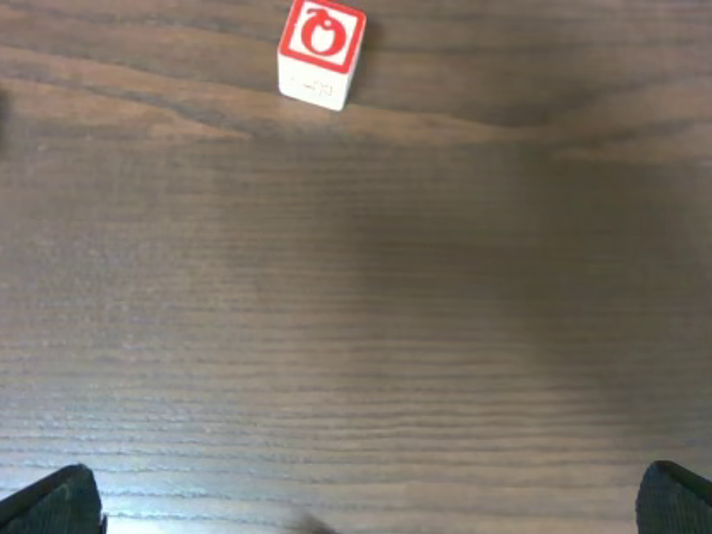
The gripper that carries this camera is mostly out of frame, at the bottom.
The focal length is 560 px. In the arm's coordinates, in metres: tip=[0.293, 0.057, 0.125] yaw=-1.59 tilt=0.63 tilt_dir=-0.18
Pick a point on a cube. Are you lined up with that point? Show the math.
Cube: pixel (322, 74)
Where the gripper would land if it went straight down: (323, 453)
Offset right in the picture ≈ -0.005 m
Offset up in the picture ≈ 0.150 m
Picture right, in the arm's axes = (cos(yaw), sin(yaw)) = (cos(-1.59), sin(-1.59)) = (-0.019, -1.000)
Picture up, in the arm's axes = (-sin(yaw), cos(yaw)) = (1.000, -0.019)
Move = offset right · picture right + offset up · picture up = -0.005 · (-0.019, -1.000) + 0.150 · (1.000, -0.019) = (0.150, 0.002) m
New position = tip + move = (0.293, 0.057) + (0.150, 0.002) = (0.443, 0.059) m
Length of the move = √(0.150² + 0.002²) = 0.150 m
Lined up (within 0.02 m)? 0.150 ≥ 0.02, so no
